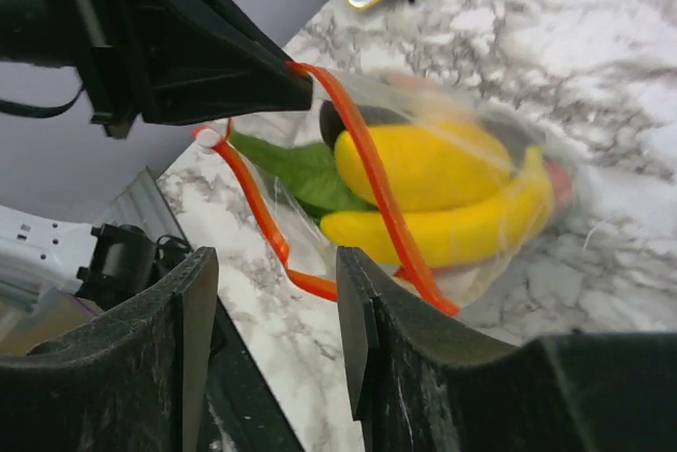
(1) If the green leaf at x=317, y=194 and the rounder yellow fruit at x=445, y=162 swapped places, which way would the rounder yellow fruit at x=445, y=162 have to move across the image, left or right?
Solution: left
(2) If a robot mixed up left and right and fetched what it thought was the right one of the yellow banana at x=465, y=234 and the green leaf at x=317, y=194 in this image, which would it bring, the green leaf at x=317, y=194 or the yellow banana at x=465, y=234?
Solution: the green leaf
(3) Would rotating the camera to the left push the yellow banana at x=465, y=234 further from the centre of view?
Solution: yes
(4) If a gradient fades the image to black at its top edge, which of the rounder yellow fruit at x=445, y=162 or the yellow banana at x=465, y=234 would be dimmed more?
Solution: the rounder yellow fruit
(5) If objects in the photo were listed from top to bottom, which of the yellow banana at x=465, y=234 or the rounder yellow fruit at x=445, y=162 would come later?
Solution: the yellow banana
